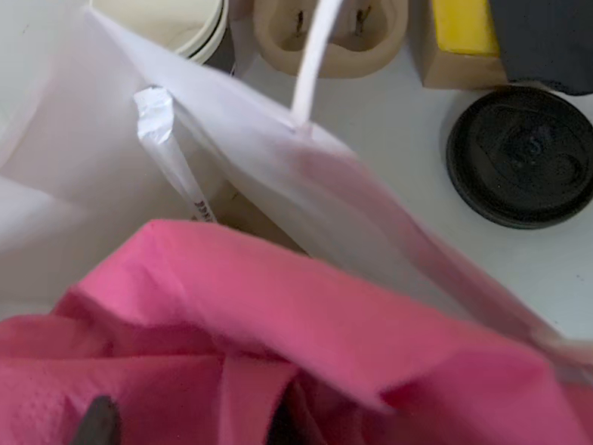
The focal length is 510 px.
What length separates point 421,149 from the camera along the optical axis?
1.292 ft

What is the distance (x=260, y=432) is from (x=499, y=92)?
1.144 ft

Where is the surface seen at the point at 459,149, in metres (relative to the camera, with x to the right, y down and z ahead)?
(0.106, -0.049, 0.373)

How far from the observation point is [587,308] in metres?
0.376

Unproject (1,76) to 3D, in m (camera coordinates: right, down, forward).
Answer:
(-0.280, -0.128, 0.426)

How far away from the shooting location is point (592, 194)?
0.369 meters

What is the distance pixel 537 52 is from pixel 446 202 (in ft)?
0.349

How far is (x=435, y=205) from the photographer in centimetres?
38.9

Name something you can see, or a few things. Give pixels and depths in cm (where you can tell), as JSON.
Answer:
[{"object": "wrapped straw", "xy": [169, 147]}, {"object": "pink napkin", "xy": [71, 359]}, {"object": "loose black lid", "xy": [524, 157], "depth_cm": 36.4}]

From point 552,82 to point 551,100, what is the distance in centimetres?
3.4

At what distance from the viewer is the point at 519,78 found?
0.334m

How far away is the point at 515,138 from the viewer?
0.365m

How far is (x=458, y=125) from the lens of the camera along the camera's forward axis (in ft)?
1.239

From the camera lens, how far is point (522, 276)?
0.380 m
